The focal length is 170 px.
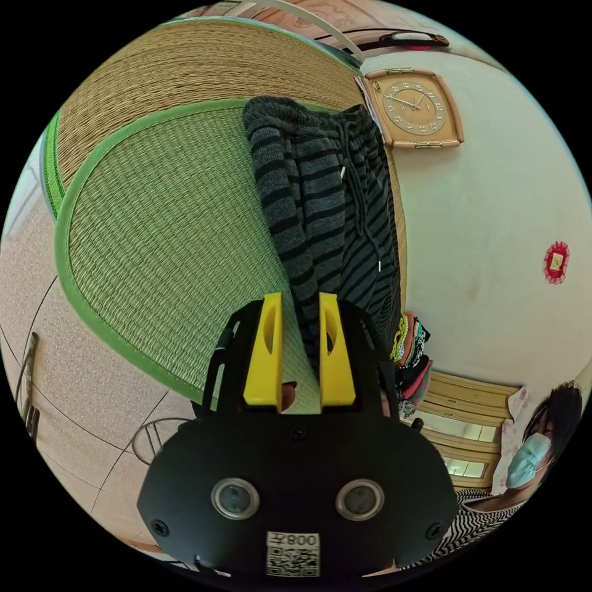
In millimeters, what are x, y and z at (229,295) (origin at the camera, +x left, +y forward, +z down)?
(82, 192, -9)

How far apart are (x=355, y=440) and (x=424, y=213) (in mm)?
1017

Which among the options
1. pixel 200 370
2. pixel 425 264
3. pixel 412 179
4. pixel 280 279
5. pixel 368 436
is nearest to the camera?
pixel 368 436

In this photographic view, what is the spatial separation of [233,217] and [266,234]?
0.050 m

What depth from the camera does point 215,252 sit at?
170 mm

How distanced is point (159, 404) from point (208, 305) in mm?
1034

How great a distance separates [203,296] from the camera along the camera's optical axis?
16.8 centimetres

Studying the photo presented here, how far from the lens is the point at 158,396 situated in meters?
0.668

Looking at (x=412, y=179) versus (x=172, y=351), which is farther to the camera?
(x=412, y=179)

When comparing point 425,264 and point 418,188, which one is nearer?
point 418,188

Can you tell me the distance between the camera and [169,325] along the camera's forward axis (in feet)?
0.468

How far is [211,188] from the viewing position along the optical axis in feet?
0.482

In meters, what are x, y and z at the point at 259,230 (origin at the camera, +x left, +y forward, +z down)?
(0.051, 0.205, -0.092)

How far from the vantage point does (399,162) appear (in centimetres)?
55.3

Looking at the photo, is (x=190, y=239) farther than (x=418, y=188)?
No

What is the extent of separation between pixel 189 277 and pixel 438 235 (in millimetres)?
1081

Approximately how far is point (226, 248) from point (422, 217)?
965 mm

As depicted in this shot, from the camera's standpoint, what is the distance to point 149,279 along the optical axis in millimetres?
122

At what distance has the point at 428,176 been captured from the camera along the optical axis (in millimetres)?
525

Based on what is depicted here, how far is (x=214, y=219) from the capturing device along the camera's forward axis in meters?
0.160

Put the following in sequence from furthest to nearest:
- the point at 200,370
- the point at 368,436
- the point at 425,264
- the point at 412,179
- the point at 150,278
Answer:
the point at 425,264 → the point at 412,179 → the point at 200,370 → the point at 150,278 → the point at 368,436

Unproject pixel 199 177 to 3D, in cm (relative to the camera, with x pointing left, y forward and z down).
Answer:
(10.4, 13.4, -13.0)

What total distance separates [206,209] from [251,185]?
0.068 m
